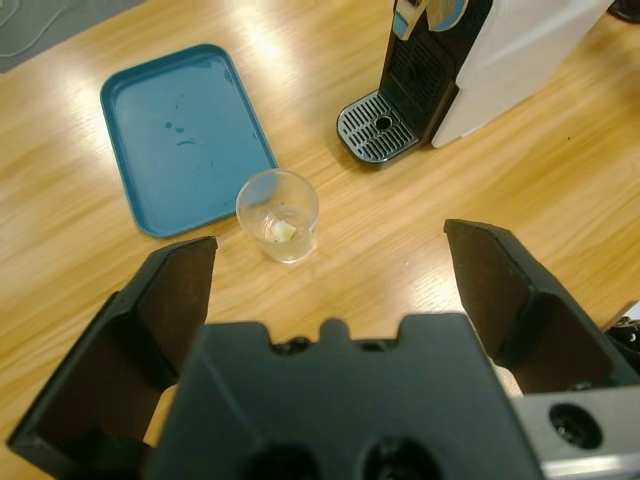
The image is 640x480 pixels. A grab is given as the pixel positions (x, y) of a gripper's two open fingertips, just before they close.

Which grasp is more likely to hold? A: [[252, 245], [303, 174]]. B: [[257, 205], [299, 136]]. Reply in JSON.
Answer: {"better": "A", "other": "finger_hits_object"}

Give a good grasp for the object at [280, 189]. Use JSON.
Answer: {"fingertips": [[236, 227], [324, 199]]}

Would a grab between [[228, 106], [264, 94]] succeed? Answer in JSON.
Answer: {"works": true}

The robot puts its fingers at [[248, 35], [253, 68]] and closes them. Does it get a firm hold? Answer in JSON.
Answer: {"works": false, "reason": "misses"}

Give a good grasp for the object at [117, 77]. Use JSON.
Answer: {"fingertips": [[242, 118], [263, 111]]}

